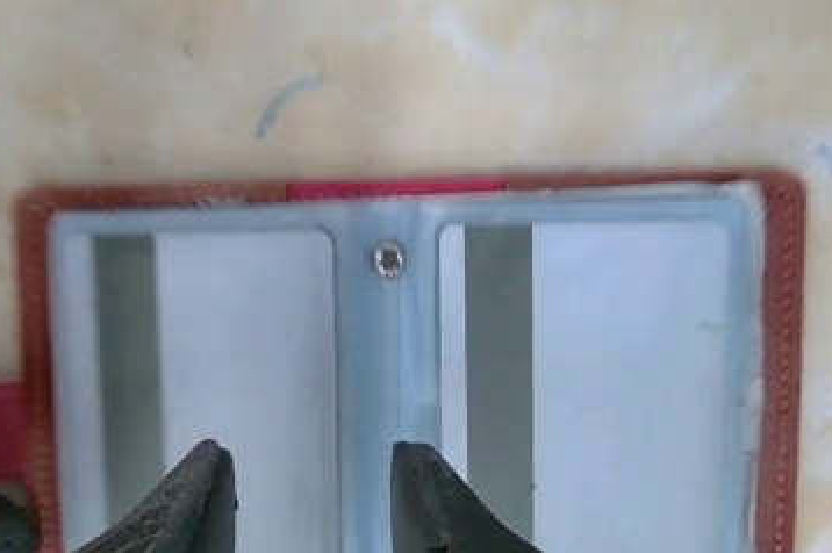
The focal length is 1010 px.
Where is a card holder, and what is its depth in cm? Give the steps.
Location: (535, 324)
Endpoints: (31, 432), (793, 412)
Span in pixels = √((793 − 31)² + (432 − 412)²) = 762 px
Physical span ≈ 16.0 cm
Depth = focal length × physical span ÷ span in pixels = 1010 × 16.0 ÷ 762 = 21.2 cm
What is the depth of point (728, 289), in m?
0.20
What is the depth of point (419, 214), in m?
0.21
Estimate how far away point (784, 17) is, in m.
0.20
